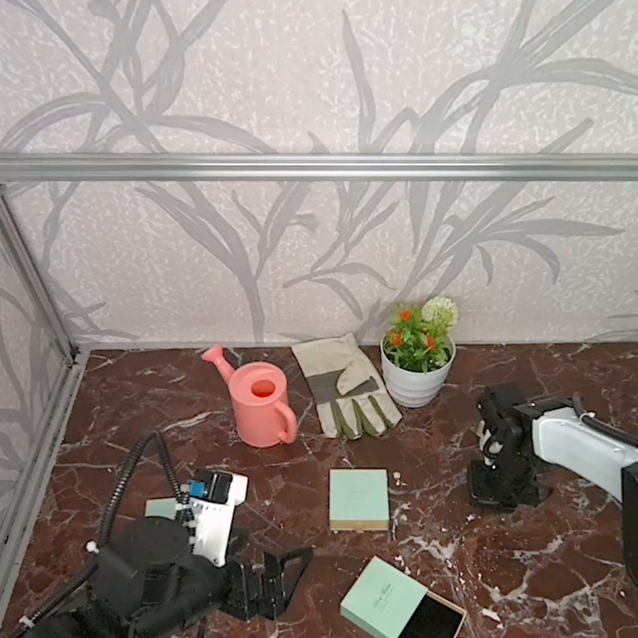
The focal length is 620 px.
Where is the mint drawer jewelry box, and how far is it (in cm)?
(422, 626), 84.1 cm
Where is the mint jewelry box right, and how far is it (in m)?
(358, 500), 0.976 m
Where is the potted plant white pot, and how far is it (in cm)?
(418, 347), 102.3 cm
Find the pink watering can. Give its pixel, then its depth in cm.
(264, 417), 102.3 cm
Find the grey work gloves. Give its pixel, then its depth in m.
(352, 403), 1.132 m
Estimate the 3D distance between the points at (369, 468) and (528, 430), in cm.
35.7
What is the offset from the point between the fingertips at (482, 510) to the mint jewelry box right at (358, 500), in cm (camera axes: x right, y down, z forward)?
-19.9, -1.9, -1.6
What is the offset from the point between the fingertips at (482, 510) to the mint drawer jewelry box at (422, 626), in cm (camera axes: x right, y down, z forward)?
-11.7, 13.1, -15.2
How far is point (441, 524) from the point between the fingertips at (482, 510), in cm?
6.9
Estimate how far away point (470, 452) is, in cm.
107.8
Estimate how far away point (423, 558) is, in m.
0.95
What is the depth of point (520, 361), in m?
1.22
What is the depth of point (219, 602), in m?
0.60
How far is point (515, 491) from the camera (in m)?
0.87
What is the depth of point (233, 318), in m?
1.22
